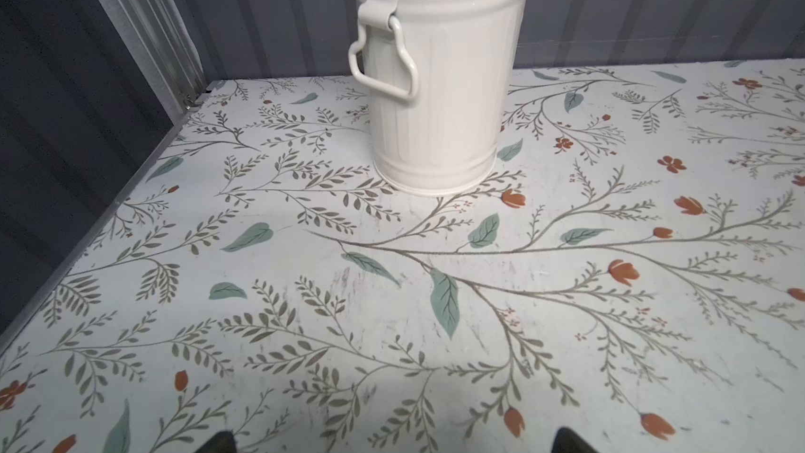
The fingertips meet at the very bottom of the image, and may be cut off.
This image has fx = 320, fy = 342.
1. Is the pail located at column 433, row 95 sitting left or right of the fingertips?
right
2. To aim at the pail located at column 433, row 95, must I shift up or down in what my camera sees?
up
